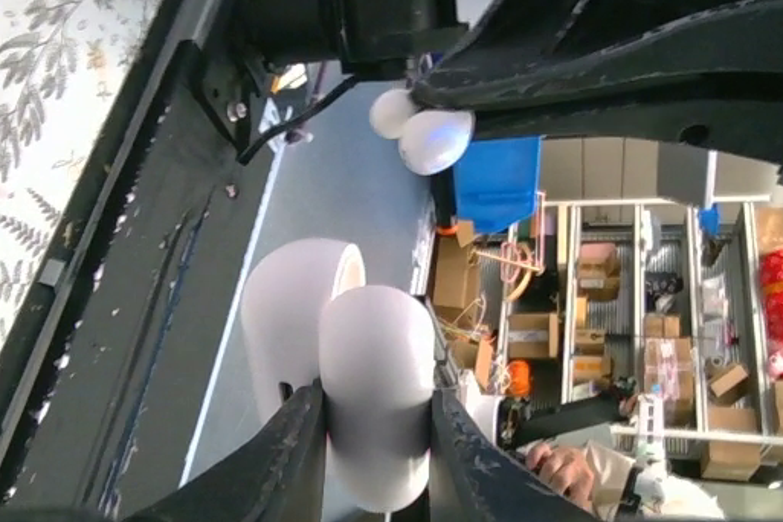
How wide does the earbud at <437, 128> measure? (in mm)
18mm
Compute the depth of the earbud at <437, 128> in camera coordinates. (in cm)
16.6cm
